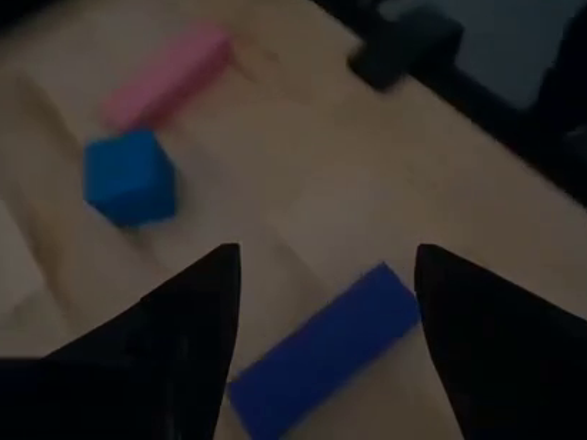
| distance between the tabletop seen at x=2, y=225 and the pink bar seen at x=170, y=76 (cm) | 11.0 |
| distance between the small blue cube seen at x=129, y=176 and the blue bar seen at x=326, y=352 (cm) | 10.6 |
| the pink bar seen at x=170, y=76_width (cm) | 2.7 |
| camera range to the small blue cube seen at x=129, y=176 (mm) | 193 |
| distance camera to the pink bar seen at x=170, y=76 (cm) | 23.6 |
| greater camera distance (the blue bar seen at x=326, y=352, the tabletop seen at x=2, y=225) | tabletop |
